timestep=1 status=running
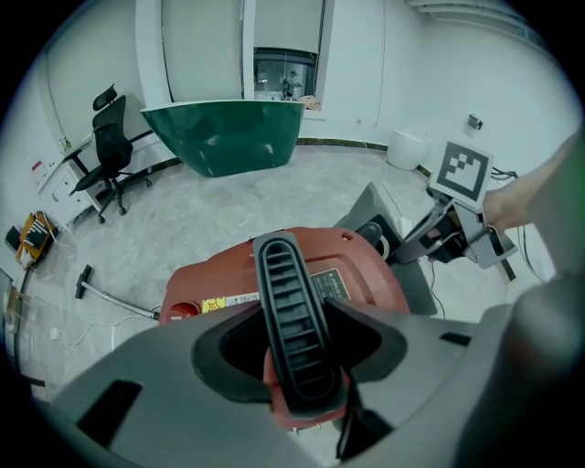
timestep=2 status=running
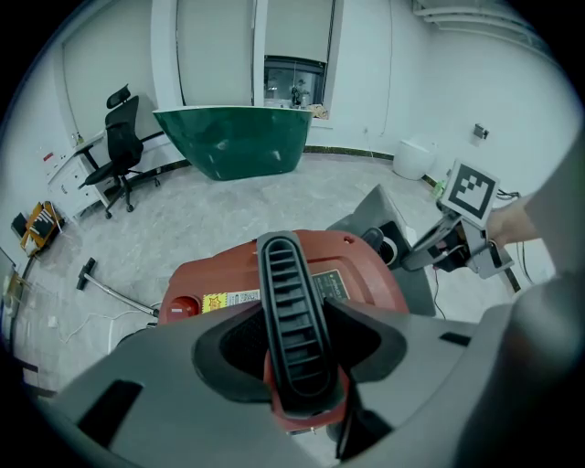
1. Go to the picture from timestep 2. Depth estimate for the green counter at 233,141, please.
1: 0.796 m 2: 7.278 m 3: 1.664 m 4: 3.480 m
1
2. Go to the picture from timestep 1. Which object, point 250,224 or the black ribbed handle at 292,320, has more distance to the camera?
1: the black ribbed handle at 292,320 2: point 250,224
2
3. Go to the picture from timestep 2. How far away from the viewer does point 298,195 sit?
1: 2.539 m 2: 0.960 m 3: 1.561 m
2
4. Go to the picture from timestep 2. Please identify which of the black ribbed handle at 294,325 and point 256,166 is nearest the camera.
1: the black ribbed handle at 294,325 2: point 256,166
1
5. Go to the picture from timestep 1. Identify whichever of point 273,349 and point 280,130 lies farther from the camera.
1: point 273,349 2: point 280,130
2
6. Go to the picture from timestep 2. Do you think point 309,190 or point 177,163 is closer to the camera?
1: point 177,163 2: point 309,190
2
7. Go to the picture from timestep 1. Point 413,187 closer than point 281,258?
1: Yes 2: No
2
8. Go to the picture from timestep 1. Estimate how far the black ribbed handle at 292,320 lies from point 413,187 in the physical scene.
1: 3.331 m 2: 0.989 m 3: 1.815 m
3
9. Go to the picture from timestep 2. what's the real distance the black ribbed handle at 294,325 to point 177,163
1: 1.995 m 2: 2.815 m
1
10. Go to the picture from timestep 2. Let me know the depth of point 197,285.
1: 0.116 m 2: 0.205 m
1
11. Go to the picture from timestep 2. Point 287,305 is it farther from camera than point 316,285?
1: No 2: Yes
1
